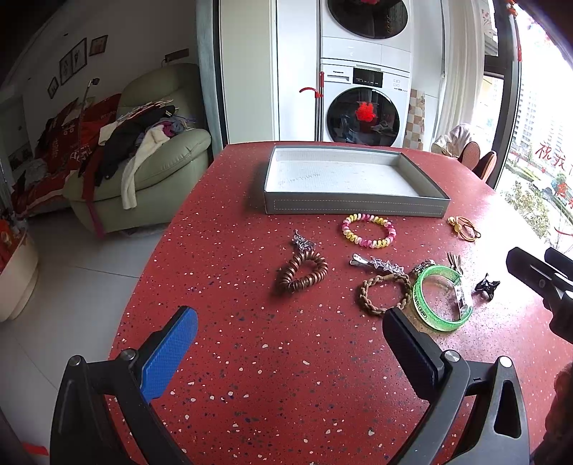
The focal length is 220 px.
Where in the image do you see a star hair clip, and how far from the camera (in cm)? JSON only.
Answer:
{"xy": [379, 264], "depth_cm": 22.2}

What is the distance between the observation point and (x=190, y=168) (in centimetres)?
92.2

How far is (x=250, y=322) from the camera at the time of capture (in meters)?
0.186

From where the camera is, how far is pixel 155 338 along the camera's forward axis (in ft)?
0.243

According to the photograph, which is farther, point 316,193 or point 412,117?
point 412,117

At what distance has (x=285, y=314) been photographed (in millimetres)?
191

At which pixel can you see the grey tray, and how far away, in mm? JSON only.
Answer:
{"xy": [353, 205], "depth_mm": 291}

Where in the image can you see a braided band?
(385,293)

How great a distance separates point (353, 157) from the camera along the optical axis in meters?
0.444

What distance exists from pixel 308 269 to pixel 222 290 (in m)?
0.092

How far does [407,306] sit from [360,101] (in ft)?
4.532

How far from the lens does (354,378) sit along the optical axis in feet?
0.471

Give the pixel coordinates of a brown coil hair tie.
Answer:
[303, 273]

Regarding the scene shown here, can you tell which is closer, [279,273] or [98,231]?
[279,273]

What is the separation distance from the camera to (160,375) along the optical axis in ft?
0.211

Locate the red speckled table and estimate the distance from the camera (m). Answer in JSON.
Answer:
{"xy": [271, 375], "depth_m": 0.150}

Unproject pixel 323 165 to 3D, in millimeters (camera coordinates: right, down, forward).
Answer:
(71, -162, 429)

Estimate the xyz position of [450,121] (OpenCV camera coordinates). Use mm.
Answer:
(1021, -777, 955)

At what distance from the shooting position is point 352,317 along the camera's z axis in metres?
0.186

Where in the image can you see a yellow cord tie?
(463,227)

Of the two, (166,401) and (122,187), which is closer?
(166,401)

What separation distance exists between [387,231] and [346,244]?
0.068 meters

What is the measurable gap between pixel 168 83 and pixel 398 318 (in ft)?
5.779
